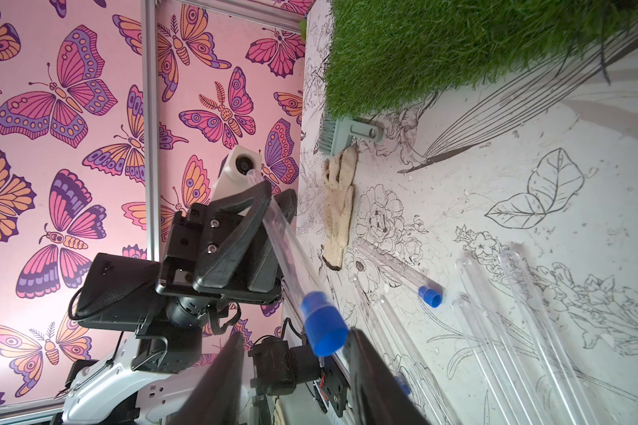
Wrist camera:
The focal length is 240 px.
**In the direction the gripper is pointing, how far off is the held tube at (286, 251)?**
44 millimetres

